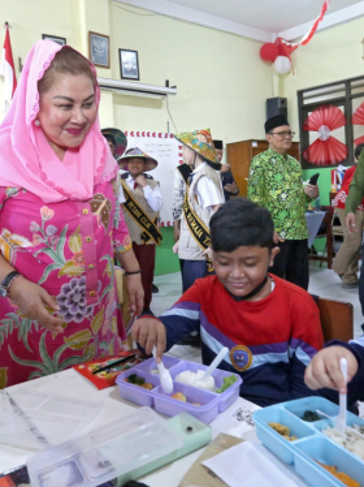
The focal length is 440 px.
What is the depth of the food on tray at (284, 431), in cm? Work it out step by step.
Opposite edges: (271, 422), (295, 440)
Actual size ~ 5.4 cm
Apparent size = sqrt((295 - 271)**2 + (440 - 422)**2) = 30 px
Distance from the camera = focal length * actual size / apparent size = 440 * 5.4 / 30 = 79.2 cm
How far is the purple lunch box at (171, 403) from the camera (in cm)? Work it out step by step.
Opposite edges: (118, 375), (234, 402)
Actual size ~ 26.1 cm
Apparent size = sqrt((234 - 118)**2 + (402 - 375)**2) = 119 px
Distance from the camera = focal length * actual size / apparent size = 440 * 26.1 / 119 = 96.5 cm
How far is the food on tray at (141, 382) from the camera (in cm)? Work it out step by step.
Opposite edges: (127, 376), (153, 387)
Actual size ~ 6.8 cm
Apparent size = sqrt((153 - 127)**2 + (387 - 376)**2) = 28 px
Distance from the camera = focal length * actual size / apparent size = 440 * 6.8 / 28 = 106.9 cm
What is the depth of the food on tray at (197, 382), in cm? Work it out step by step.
Opposite edges: (174, 377), (215, 389)
Actual size ~ 9.7 cm
Apparent size = sqrt((215 - 174)**2 + (389 - 377)**2) = 43 px
Distance from the camera = focal length * actual size / apparent size = 440 * 9.7 / 43 = 99.3 cm
